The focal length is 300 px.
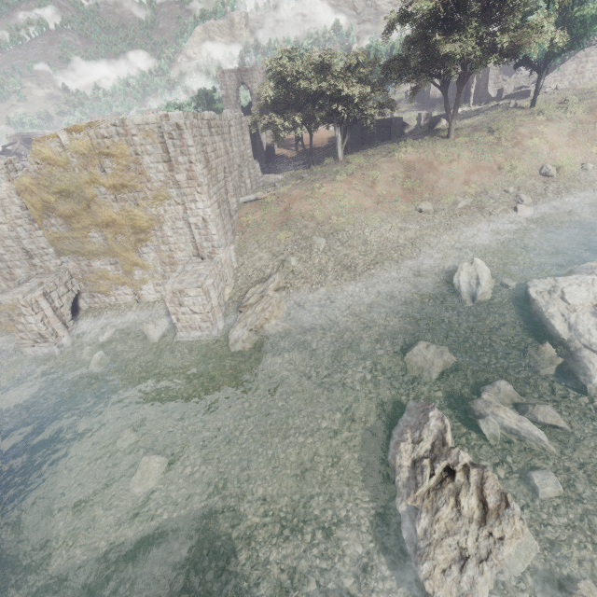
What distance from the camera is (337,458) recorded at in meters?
9.73

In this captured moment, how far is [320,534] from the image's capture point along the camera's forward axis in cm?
811

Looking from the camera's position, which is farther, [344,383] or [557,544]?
[344,383]

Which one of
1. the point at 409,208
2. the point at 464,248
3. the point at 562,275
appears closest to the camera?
the point at 562,275

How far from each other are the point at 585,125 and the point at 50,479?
41.4 metres

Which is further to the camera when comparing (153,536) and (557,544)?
(153,536)

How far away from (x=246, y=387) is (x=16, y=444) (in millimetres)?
10122

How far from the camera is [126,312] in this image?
1822cm

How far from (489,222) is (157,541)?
23.9 metres

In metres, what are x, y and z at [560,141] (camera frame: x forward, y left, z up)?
(23.98, -21.02, 12.63)

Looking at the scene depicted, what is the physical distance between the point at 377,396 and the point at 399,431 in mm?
2173

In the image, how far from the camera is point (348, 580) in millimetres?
7203

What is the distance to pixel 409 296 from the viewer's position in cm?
1546

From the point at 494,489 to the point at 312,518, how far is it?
4.77 metres

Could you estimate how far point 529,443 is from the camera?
909cm

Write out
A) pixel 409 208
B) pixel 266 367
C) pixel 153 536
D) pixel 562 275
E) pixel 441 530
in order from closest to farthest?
pixel 441 530 → pixel 153 536 → pixel 266 367 → pixel 562 275 → pixel 409 208

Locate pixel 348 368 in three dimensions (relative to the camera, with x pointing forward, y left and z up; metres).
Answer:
(12.53, -2.10, -2.96)

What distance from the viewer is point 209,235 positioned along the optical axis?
16266 millimetres

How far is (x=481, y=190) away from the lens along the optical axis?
2256 centimetres

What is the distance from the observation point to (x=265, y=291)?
51.8ft

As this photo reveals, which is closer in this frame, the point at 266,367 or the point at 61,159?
the point at 266,367

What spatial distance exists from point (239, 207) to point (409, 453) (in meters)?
19.9

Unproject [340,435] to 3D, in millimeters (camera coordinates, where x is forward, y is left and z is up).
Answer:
(10344, -1438, -4735)
